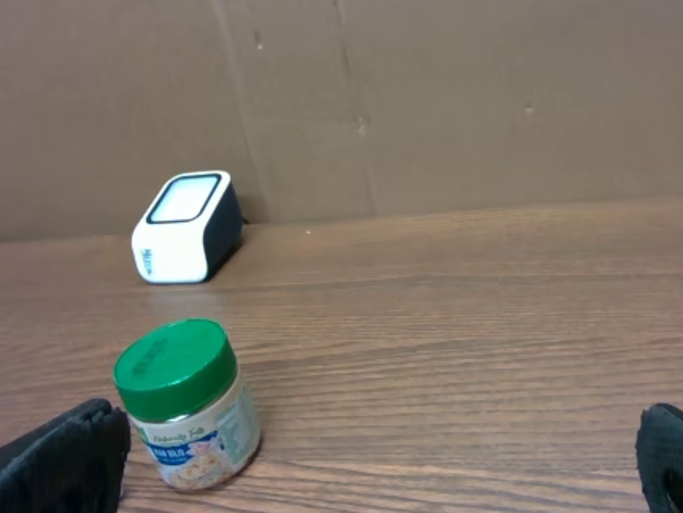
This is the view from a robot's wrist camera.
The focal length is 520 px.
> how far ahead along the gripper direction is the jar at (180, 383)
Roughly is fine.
roughly 15 cm
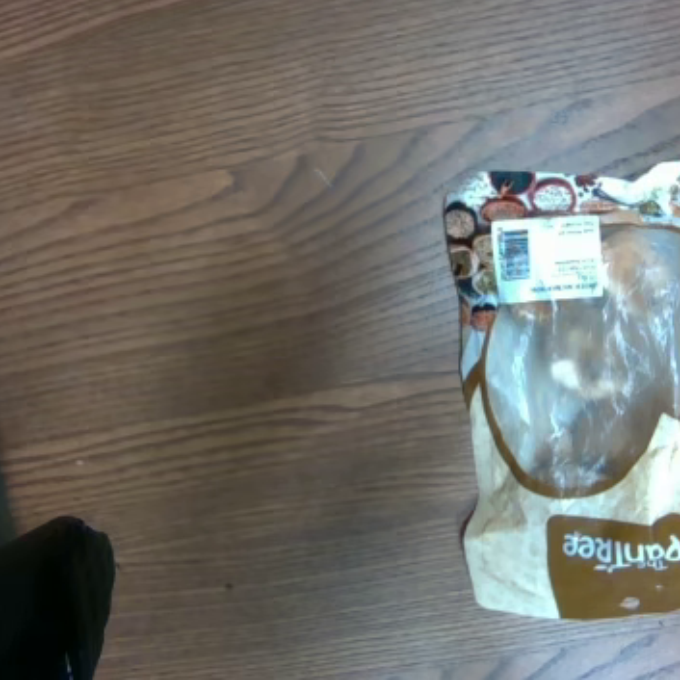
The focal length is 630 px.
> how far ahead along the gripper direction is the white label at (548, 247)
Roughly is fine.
roughly 20 cm
